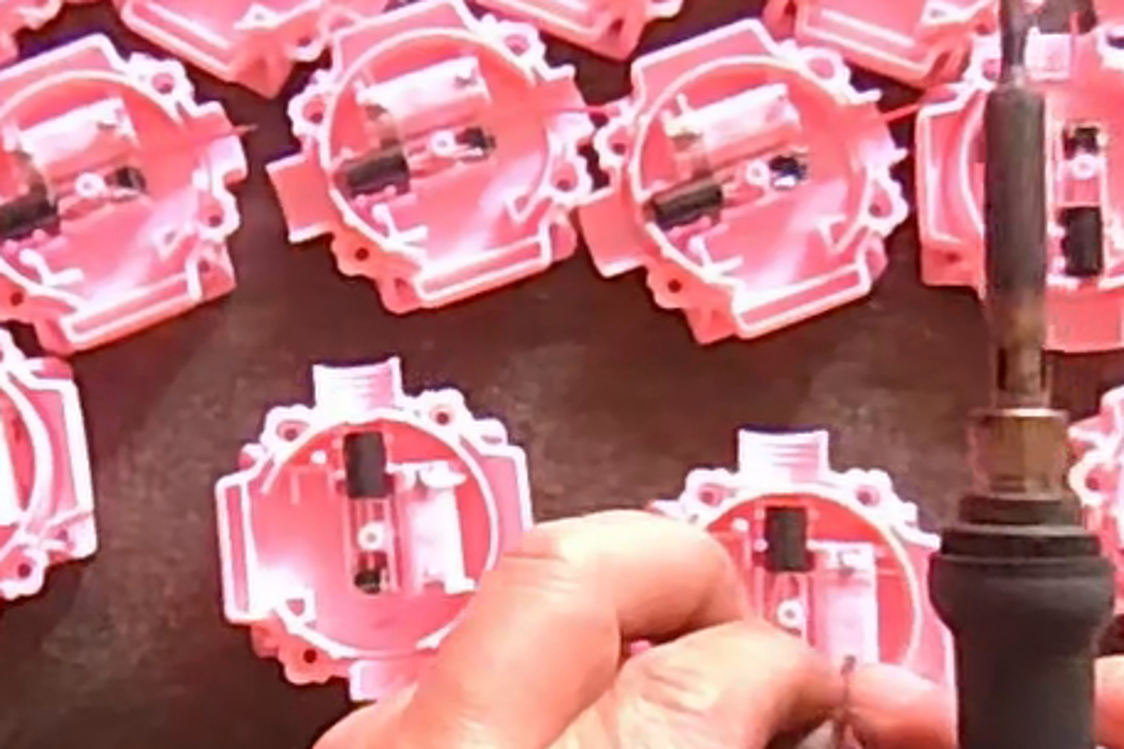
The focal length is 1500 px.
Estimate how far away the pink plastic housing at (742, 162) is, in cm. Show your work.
Opposite edges: (577, 211), (908, 209)
Actual span ≈ 5.8 cm
Span in pixels = sqrt((908 - 577)^2 + (211 - 209)^2) = 331 px
Depth = focal length * actual span / span in pixels = 1500 * 5.8 / 331 = 26.3 cm
